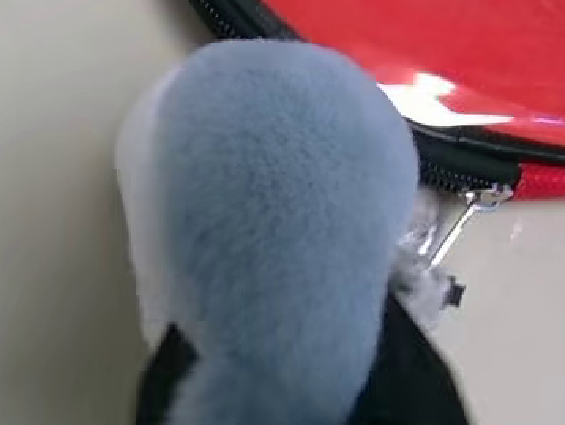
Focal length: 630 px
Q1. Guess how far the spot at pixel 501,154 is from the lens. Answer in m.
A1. About 0.149 metres

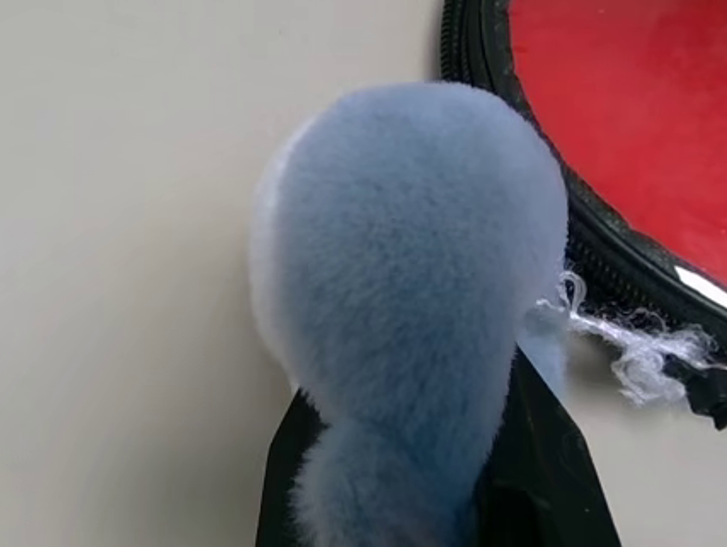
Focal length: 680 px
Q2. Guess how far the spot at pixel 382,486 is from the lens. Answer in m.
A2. About 0.070 metres

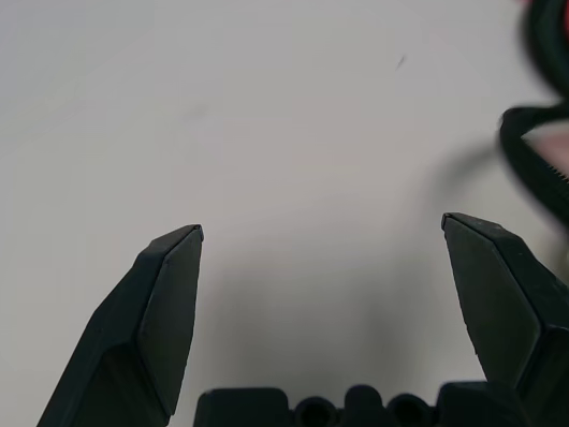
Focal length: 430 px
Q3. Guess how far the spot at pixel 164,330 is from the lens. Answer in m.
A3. About 0.090 metres

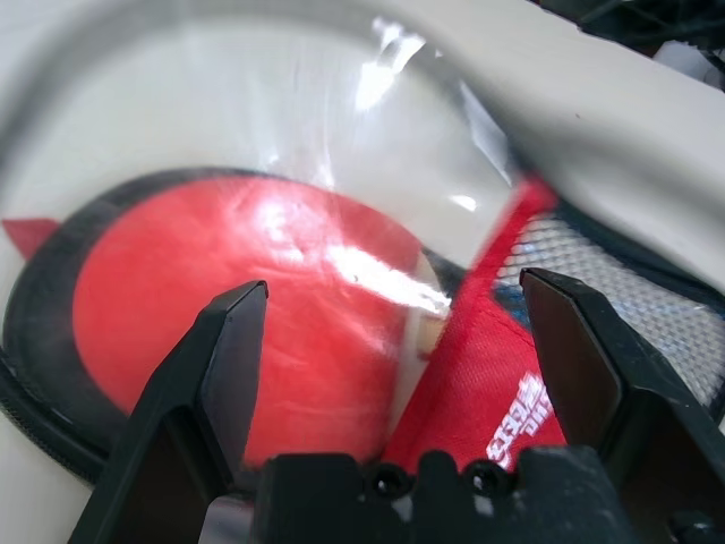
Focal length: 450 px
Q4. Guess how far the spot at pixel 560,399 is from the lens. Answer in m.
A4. About 0.099 metres

